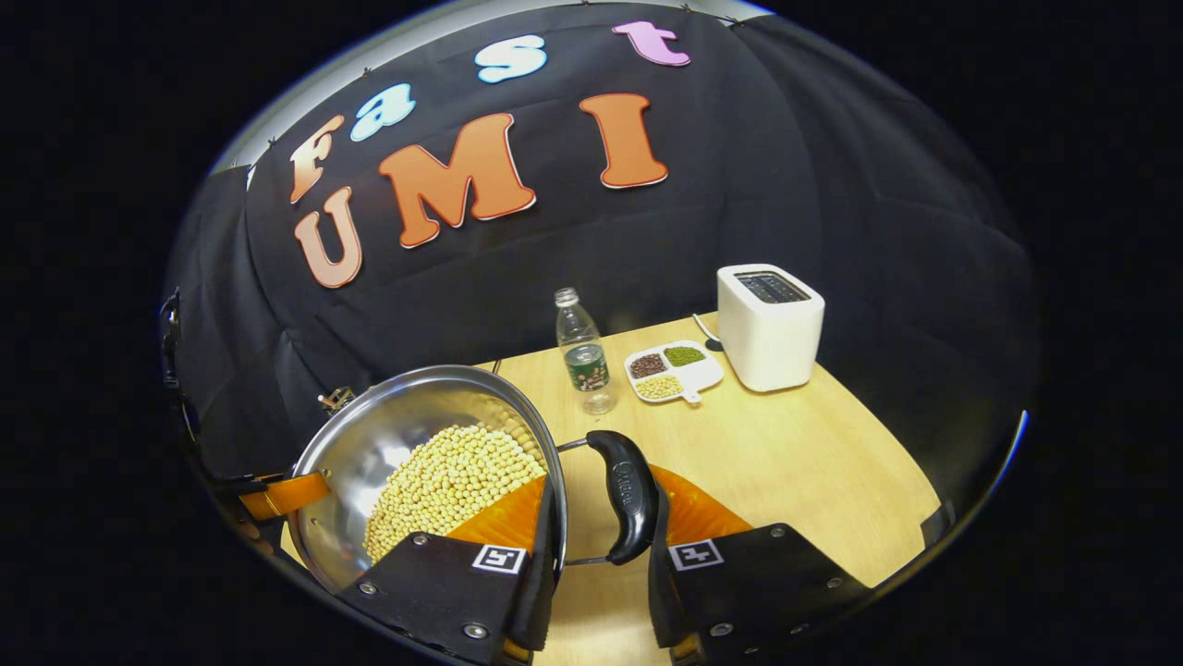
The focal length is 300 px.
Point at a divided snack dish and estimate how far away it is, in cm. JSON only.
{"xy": [700, 373], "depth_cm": 47.6}
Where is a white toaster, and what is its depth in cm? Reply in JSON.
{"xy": [770, 306], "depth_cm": 34.4}
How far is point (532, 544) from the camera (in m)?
0.074
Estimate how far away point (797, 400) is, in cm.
37.1
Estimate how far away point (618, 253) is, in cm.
67.8
